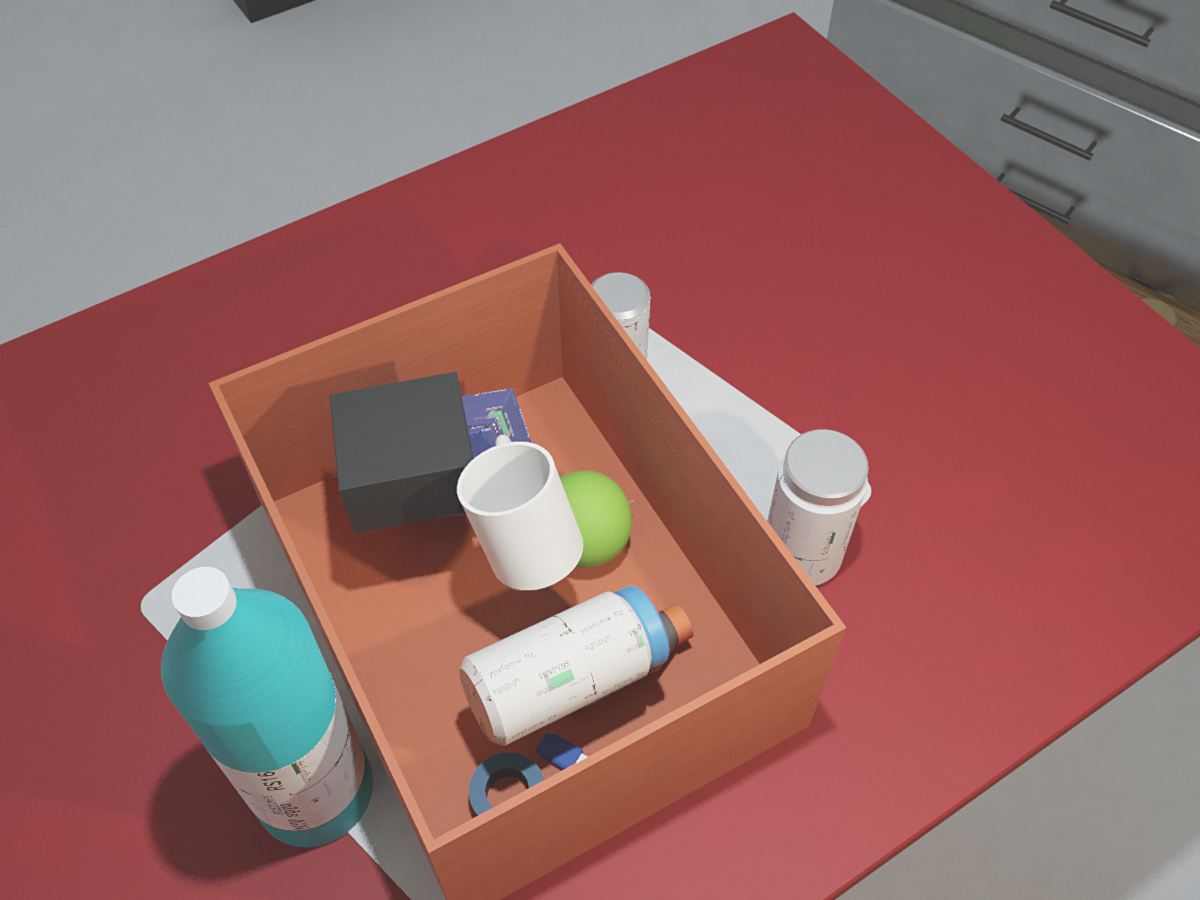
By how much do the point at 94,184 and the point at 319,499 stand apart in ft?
5.82

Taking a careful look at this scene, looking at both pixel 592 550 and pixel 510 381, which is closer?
pixel 592 550

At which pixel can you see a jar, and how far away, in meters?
[563, 663], 0.823 meters

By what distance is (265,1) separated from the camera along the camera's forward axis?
2786 millimetres

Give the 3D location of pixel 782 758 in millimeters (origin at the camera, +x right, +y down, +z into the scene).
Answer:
(139, 236, 911)

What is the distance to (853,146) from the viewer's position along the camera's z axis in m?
1.31

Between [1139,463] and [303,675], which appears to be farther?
[1139,463]

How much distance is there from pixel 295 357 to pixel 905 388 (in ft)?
1.82

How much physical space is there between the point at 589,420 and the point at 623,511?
15.3 centimetres

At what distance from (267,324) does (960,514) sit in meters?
0.67

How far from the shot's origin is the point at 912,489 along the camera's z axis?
41.38 inches

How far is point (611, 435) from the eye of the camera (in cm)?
105.3

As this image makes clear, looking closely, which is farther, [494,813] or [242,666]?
[494,813]

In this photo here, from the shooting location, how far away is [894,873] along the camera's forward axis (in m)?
1.69

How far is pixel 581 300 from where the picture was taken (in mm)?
976

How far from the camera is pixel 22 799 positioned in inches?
35.16

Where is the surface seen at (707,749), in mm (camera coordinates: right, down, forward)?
(75, 208, 831)

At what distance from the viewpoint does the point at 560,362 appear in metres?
1.10

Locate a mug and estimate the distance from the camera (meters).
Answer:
(525, 531), 0.819 meters
